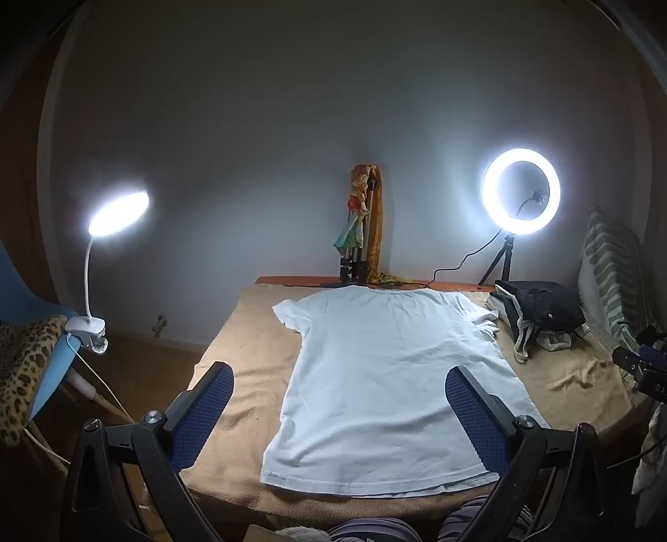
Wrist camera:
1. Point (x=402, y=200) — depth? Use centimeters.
Estimated at 67.0cm.
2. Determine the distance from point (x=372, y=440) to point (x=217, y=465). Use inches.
Somewhere around 8.1in.
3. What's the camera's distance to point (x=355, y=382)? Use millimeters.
Roughly 388mm.
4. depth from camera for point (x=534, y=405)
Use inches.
The camera is 12.2in from point (x=534, y=405).
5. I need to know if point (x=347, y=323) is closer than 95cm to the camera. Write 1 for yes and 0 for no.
1
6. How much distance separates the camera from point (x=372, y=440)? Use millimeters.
It's 288mm away.
